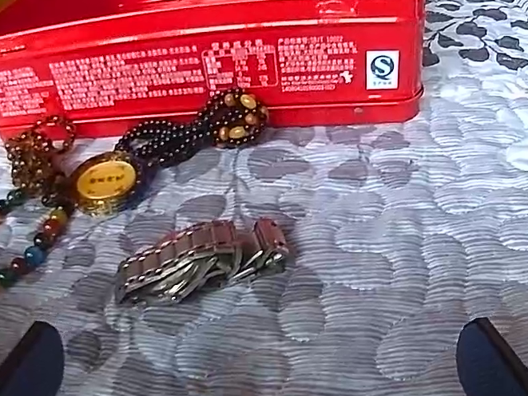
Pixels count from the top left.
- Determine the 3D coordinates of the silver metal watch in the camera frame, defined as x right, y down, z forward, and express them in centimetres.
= [-1.6, 2.4, 16.6]
